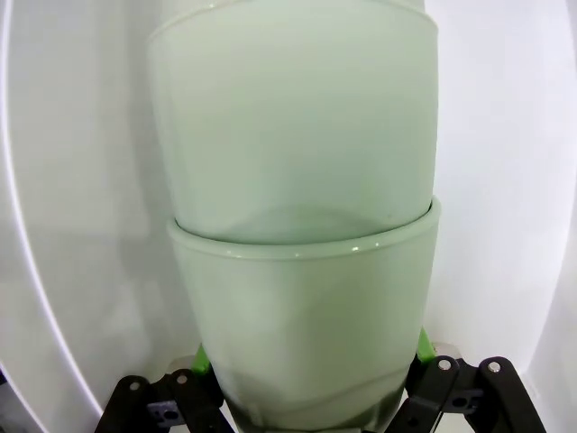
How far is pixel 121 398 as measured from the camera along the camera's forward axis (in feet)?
0.27
